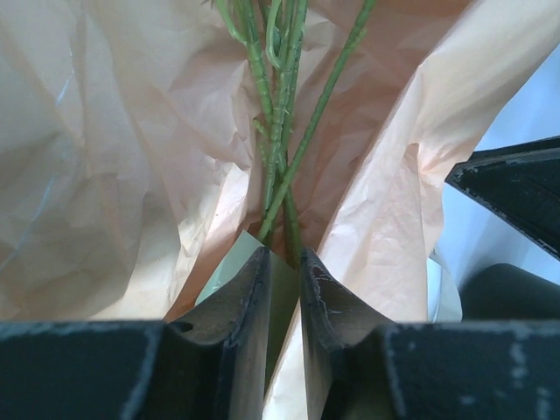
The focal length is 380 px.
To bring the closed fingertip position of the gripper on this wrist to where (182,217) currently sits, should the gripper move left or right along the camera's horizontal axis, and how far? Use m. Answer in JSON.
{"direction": "left", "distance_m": 0.045}

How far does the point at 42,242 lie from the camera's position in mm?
169

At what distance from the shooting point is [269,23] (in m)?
0.182

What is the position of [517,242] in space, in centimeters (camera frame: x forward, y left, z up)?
(38.4, -24.8, -3.4)

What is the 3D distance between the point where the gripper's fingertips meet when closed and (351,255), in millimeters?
51

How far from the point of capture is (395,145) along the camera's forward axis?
16.3cm

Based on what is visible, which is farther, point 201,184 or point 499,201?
point 499,201

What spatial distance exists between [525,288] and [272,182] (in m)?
0.265

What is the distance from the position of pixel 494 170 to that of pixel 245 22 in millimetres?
152

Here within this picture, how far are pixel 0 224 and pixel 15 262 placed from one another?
0.020 metres

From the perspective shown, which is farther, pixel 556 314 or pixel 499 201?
pixel 556 314

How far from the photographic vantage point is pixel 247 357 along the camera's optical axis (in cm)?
6.8

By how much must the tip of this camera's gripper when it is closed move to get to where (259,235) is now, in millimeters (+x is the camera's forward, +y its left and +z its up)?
(54, 13, 4)

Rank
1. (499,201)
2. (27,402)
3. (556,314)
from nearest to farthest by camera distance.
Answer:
1. (27,402)
2. (499,201)
3. (556,314)

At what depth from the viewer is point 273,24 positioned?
18.2cm

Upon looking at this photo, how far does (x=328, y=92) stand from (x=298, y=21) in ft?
0.135

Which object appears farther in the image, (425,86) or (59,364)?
(425,86)

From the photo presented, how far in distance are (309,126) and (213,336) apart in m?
0.165

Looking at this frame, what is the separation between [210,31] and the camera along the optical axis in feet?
0.604

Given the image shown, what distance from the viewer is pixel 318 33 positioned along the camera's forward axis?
20.5 cm

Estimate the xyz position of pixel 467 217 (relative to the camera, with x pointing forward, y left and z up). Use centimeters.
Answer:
(33.4, -16.9, -0.7)

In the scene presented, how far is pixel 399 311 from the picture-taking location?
240 mm

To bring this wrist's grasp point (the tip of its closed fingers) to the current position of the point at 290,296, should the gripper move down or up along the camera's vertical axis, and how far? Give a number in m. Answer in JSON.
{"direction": "down", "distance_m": 0.031}

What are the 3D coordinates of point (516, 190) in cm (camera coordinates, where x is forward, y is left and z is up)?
(19.8, -12.8, 1.1)

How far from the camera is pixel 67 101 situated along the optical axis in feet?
0.557

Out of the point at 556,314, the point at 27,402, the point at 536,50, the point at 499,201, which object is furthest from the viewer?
the point at 556,314

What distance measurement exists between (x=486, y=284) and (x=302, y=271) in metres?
0.299
